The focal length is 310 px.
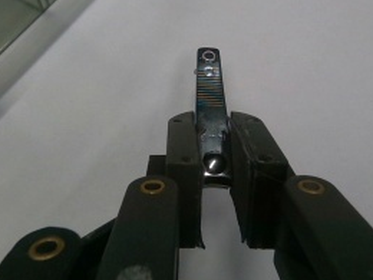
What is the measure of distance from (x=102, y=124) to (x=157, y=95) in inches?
1.03

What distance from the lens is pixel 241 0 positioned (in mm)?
159

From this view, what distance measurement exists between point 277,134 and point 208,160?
0.052 m

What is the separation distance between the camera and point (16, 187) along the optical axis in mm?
115

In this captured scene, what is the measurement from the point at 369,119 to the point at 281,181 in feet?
0.294

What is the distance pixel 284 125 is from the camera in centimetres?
13.6

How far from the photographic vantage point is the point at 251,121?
0.100m

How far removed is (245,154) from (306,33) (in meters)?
0.103

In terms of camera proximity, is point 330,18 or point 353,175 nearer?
point 353,175

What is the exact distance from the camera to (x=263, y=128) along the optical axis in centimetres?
9.5

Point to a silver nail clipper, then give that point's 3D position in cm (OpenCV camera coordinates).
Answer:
(208,98), at (0.8, -1.4, 10.7)

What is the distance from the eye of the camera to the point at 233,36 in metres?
0.150

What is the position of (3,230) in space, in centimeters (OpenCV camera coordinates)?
(-6.5, 3.2, 10.9)

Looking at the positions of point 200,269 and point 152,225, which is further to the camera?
point 200,269

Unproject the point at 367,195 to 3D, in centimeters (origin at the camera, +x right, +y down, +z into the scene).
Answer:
(7.5, 2.3, 12.9)

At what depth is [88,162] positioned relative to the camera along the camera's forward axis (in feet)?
0.398

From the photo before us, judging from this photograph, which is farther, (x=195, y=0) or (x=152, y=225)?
(x=195, y=0)

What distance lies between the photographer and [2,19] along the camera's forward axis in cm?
12.0
